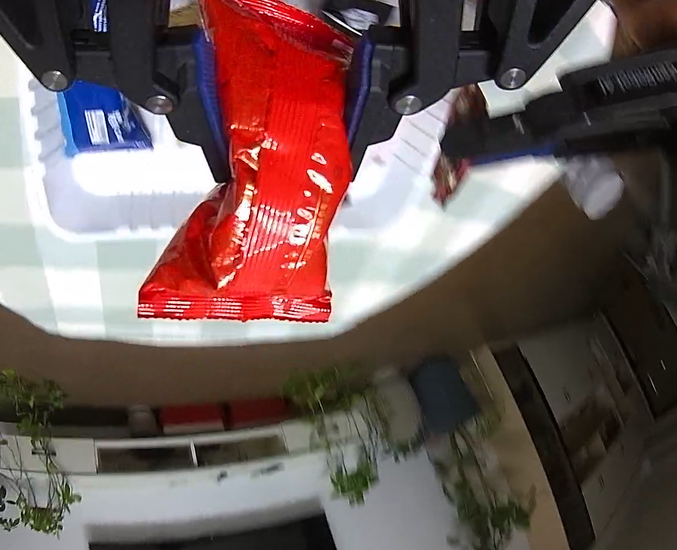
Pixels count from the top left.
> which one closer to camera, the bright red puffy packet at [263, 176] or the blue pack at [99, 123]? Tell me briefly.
The bright red puffy packet is closer.
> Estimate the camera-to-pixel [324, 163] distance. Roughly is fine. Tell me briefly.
Somewhere near 86 mm.
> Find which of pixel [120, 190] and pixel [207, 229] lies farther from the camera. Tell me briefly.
Looks like pixel [120, 190].
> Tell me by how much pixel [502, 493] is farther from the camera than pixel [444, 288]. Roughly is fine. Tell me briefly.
Approximately 409 mm.
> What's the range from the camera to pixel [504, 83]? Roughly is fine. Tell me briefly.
I'd estimate 69 mm.
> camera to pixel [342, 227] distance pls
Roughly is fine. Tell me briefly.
Close to 280 mm.
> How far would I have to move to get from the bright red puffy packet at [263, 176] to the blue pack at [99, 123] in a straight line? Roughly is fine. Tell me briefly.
~135 mm
